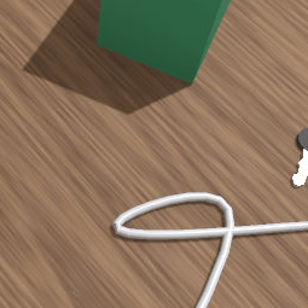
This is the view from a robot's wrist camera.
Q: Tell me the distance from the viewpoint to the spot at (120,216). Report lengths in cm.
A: About 23.7 cm.
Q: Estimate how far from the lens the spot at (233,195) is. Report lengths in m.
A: Its depth is about 0.261 m.
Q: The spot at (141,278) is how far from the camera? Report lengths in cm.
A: That's 22.5 cm.
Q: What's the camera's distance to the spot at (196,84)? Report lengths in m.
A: That's 0.301 m.
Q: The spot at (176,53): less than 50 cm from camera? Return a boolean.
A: true
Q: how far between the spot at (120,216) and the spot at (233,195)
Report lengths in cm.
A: 6.6 cm or so.
